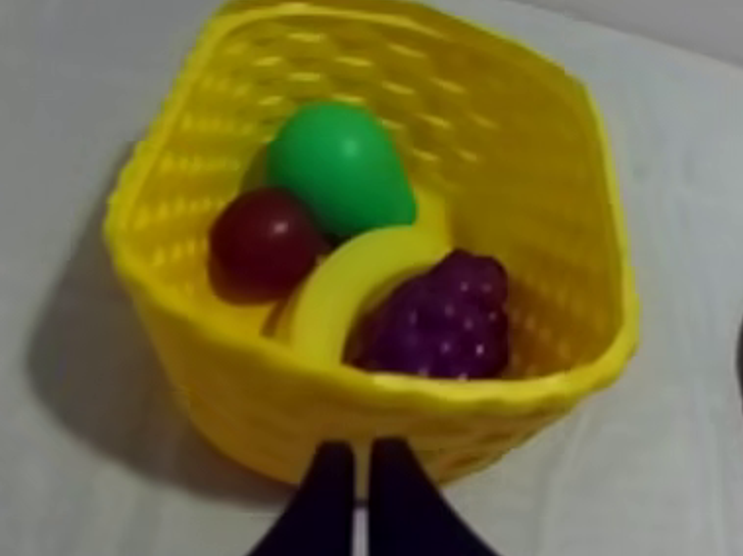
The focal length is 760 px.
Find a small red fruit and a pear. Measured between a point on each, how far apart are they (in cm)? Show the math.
Small red fruit: at (261, 239), depth ≈ 33.5 cm
Pear: at (340, 165), depth ≈ 35.7 cm
Difference in the image plane ≈ 5.0 cm
Depth difference = 35.7 − 33.5 = 2.2 cm
Total distance = √(difference in the image plane² + depth difference²) = √(5.0² + 2.2²) = 5.5 cm
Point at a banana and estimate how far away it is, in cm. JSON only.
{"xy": [344, 282], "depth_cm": 33.5}
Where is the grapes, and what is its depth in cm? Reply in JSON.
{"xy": [442, 320], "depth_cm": 28.7}
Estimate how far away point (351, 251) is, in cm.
34.8
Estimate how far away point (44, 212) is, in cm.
37.6
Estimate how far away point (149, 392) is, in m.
0.310
